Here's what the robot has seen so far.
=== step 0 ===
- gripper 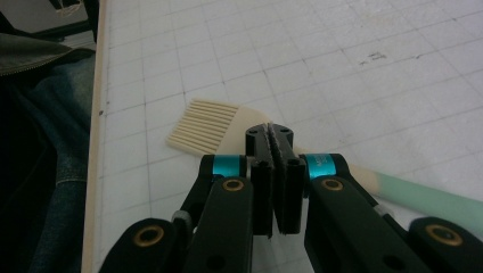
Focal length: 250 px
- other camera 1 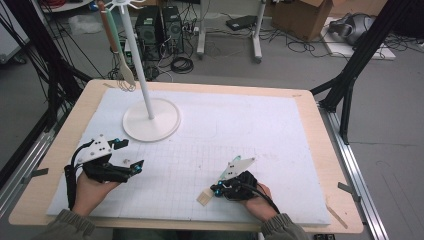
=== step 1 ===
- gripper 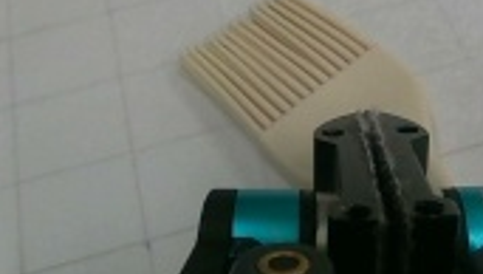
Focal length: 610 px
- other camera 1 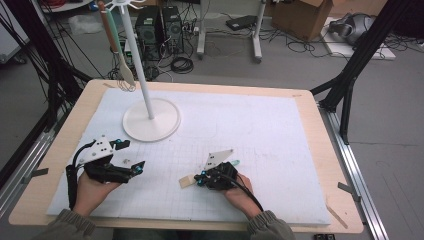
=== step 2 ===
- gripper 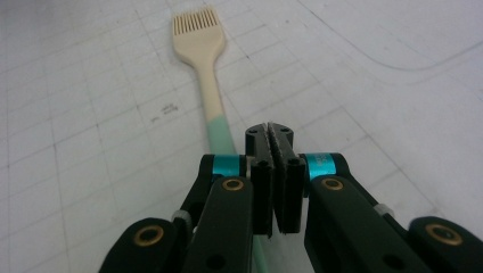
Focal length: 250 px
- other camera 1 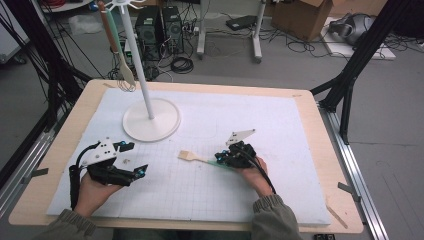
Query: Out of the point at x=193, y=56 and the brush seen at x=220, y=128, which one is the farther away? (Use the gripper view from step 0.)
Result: point at x=193, y=56
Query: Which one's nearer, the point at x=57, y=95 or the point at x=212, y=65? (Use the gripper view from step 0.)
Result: point at x=212, y=65
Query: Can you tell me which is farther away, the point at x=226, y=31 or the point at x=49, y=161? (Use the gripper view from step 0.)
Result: point at x=49, y=161
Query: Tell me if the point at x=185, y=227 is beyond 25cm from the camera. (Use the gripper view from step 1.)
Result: nope
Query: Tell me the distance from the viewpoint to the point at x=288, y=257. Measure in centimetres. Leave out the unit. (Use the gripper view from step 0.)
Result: 9.5
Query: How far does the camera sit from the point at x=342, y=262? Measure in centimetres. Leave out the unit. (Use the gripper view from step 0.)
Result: 5.2
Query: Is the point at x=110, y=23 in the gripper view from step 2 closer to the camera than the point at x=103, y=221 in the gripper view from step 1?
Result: nope
